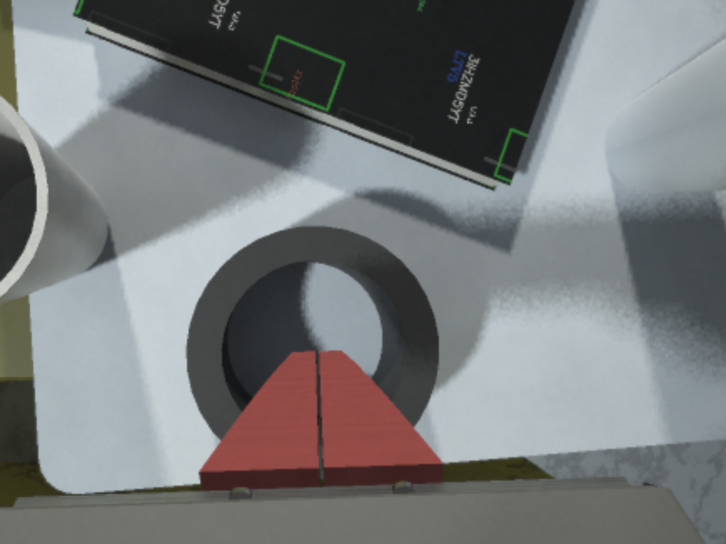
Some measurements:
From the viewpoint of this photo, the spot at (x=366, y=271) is 24.6 centimetres away.
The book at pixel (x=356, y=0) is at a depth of 27.4 centimetres.
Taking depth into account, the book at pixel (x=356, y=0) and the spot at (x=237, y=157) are 9.0 centimetres apart.
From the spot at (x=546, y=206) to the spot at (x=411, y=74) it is 9.7 centimetres.
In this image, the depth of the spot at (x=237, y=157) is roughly 28.4 centimetres.
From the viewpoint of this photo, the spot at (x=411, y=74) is 27.9 centimetres away.
